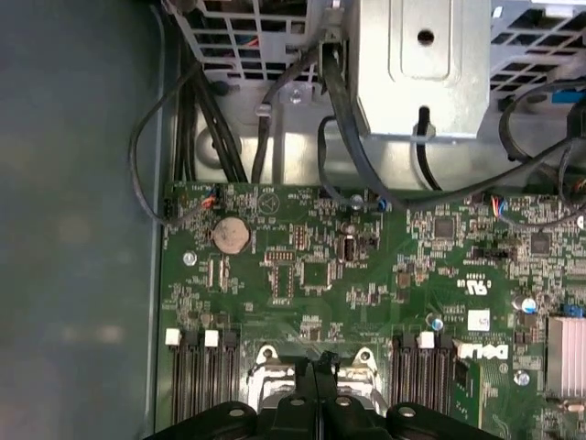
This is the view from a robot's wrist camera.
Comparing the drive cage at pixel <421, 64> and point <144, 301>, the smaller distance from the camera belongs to the drive cage at pixel <421, 64>.
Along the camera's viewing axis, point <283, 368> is 19.4 cm out.
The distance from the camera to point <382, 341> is 21.0 cm.
